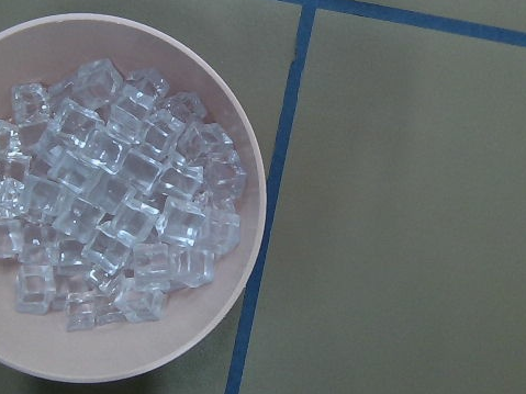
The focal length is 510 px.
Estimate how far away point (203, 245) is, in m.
0.316
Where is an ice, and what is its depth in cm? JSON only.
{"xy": [36, 281], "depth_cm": 32.6}
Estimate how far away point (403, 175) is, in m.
0.366
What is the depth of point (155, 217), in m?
0.315
